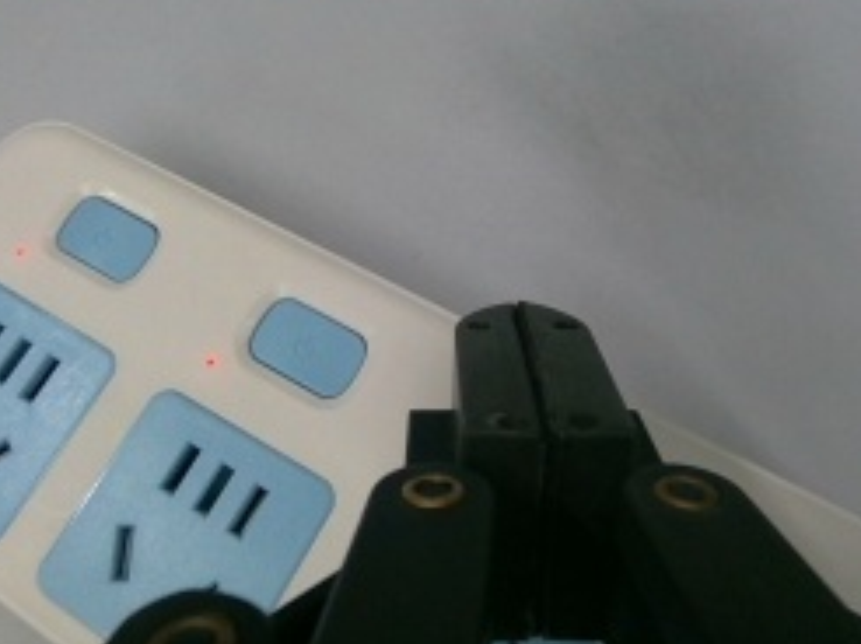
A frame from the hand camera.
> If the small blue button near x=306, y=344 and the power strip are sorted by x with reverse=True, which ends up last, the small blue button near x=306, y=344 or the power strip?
The power strip.
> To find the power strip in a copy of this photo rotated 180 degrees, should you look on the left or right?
Right.
